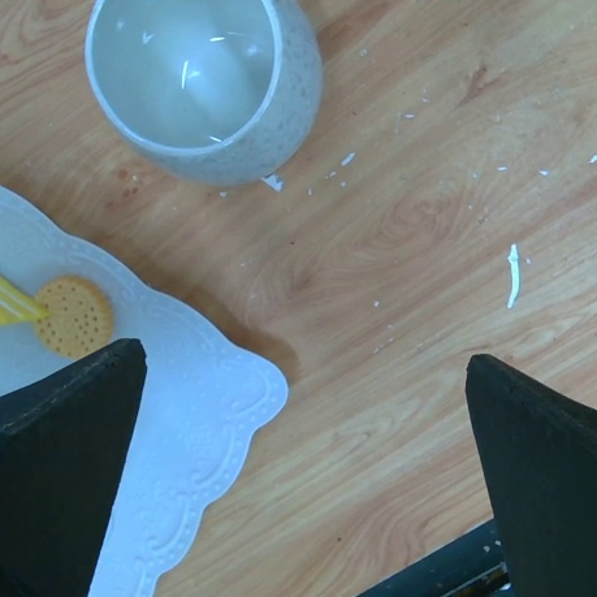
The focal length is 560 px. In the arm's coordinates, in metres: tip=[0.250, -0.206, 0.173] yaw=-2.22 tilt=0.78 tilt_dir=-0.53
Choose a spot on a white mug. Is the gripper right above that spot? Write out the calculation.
White mug: at (202, 51)
Spot straight below the gripper: (343, 295)
Offset right in the picture: about -0.074 m
Offset up in the picture: about 0.126 m
Picture right, in the arm's axes = (cos(yaw), sin(yaw)) = (cos(-2.22), sin(-2.22)) = (-0.605, -0.797)
Picture up, in the arm's axes = (-sin(yaw), cos(yaw)) = (0.797, -0.605)
Move = offset right * picture right + offset up * picture up = -0.074 * (-0.605, -0.797) + 0.126 * (0.797, -0.605) = (0.145, -0.017) m
Goal = tip + move = (0.250, -0.206) + (0.145, -0.017) = (0.395, -0.223) m
Distance to move = sqrt(0.145^2 + (-0.017)^2) = 0.146 m
Lined up (within 0.02 m)? 0.146 >= 0.02, so no
